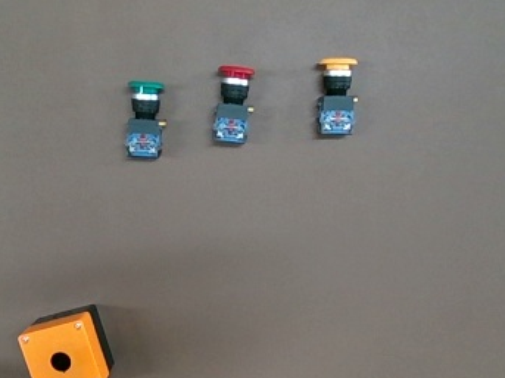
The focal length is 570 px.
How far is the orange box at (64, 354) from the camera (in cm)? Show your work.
Actual size ~ 8.3 cm
Edge pixels: (29, 366), (106, 342)
Size in the image = sqrt((106 - 29)**2 + (366 - 342)**2) = 81 px
Distance from the camera = focal length * actual size / size in the image = 570 * 8.3 / 81 = 58.4 cm
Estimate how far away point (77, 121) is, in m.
0.614
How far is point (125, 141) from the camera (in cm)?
61.6
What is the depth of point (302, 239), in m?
0.638
